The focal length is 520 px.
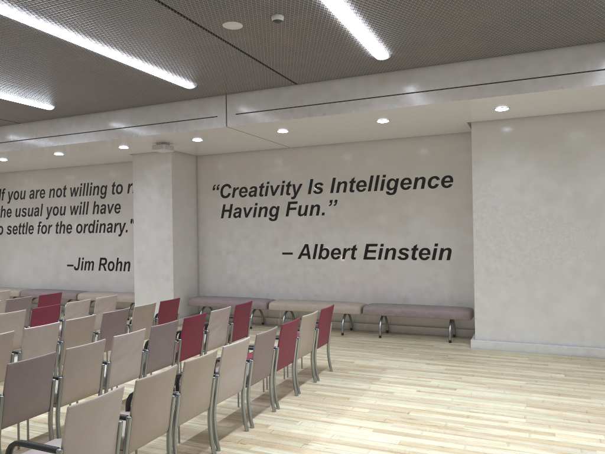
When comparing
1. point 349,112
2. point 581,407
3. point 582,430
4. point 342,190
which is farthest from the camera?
point 342,190

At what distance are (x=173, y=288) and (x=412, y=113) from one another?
230 inches

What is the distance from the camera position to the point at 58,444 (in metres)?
3.42

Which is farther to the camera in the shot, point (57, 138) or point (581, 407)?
point (57, 138)

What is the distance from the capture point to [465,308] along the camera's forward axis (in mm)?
8605

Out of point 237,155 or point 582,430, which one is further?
point 237,155

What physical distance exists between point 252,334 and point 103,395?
6.35m

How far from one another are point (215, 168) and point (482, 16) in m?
6.89

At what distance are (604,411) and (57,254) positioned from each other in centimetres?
1193

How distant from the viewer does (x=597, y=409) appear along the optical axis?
5327 millimetres

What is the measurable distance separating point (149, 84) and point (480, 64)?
179 inches

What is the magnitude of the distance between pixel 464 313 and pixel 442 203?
1.94 metres

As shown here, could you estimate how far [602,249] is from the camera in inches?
293

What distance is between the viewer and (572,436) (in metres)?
4.65

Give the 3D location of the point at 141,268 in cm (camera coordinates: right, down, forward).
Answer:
(-331, 85, 1078)

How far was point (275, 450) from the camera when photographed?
446cm

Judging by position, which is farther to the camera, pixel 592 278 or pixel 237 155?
pixel 237 155

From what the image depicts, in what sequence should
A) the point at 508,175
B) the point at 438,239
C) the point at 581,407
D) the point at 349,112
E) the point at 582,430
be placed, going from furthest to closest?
the point at 438,239
the point at 508,175
the point at 349,112
the point at 581,407
the point at 582,430

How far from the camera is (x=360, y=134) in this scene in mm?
9000

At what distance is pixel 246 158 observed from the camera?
10.8 m

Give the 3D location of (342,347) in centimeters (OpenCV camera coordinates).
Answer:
(64, 190, 829)

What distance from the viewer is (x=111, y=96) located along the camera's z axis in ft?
26.7

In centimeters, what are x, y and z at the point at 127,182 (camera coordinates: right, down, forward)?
(-400, -103, 1202)
